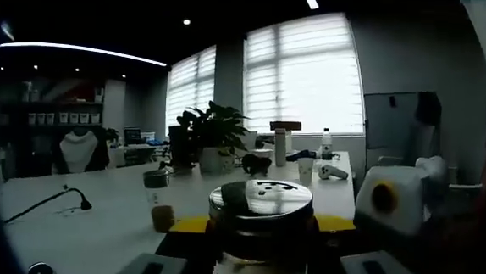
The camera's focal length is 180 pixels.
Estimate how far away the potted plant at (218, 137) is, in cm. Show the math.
True size ~ 31.7 cm
Edges: (206, 110), (232, 166)
Apparent size = sqrt((232 - 206)**2 + (166 - 110)**2) = 62 px
Depth = focal length * true size / apparent size = 180 * 31.7 / 62 = 92.0 cm
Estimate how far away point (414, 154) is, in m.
1.331
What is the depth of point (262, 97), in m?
2.568
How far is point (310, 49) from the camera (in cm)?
218.7
